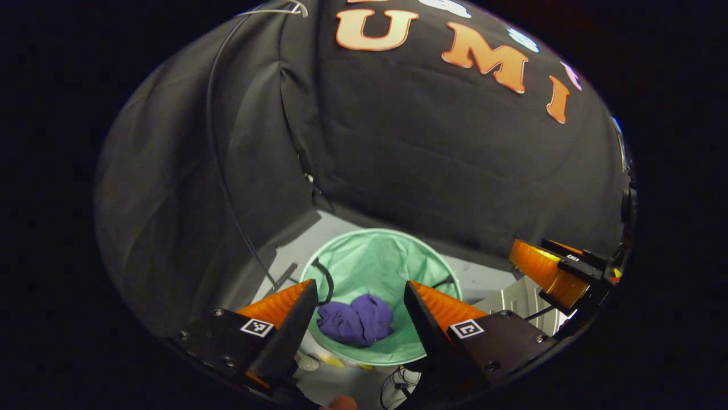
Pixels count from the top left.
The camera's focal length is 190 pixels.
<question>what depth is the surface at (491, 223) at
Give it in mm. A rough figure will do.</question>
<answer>686mm.</answer>
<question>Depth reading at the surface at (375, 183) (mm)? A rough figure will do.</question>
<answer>785mm.</answer>
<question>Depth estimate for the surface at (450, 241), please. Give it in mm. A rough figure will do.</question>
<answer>864mm.</answer>
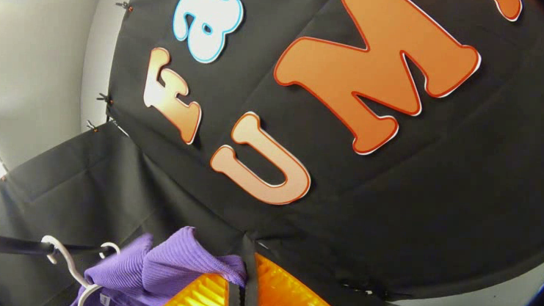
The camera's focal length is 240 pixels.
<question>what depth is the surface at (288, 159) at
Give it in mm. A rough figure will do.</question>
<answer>667mm.</answer>
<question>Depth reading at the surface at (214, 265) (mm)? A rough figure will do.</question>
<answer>107mm.</answer>
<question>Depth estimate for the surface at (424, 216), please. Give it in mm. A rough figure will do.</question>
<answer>544mm.</answer>
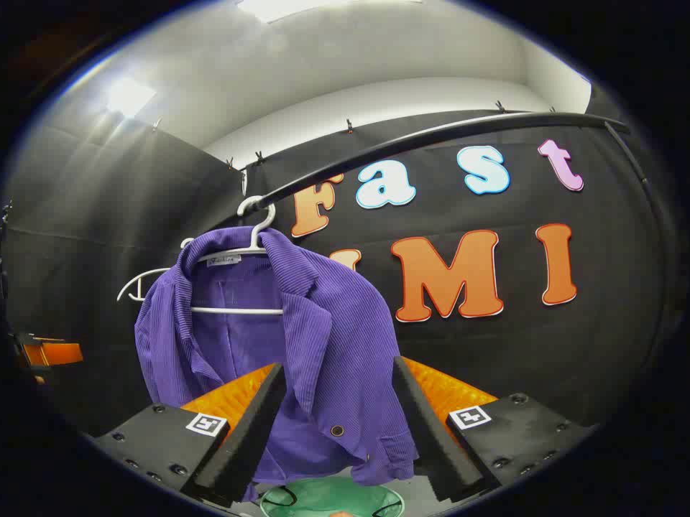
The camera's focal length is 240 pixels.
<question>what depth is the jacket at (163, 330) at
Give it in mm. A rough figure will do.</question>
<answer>249mm.</answer>
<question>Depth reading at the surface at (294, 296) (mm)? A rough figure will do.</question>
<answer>287mm.</answer>
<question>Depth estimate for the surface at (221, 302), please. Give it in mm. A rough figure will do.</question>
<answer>314mm.</answer>
